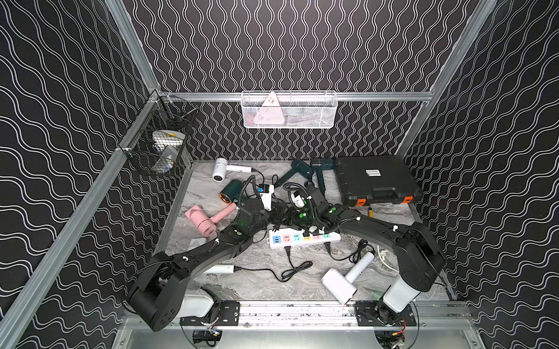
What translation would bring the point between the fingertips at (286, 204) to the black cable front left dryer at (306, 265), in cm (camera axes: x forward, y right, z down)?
1.8, 7.8, 23.8
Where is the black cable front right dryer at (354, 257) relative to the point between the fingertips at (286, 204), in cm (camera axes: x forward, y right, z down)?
4.6, 27.4, 21.7
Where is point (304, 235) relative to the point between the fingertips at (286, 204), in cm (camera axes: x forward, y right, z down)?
8.6, 7.6, 13.8
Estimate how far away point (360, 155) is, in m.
1.245
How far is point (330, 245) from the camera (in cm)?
91.5
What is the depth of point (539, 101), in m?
0.552
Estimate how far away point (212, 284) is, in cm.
82.9
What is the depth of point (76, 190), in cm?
57.6
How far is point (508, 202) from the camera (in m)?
0.627
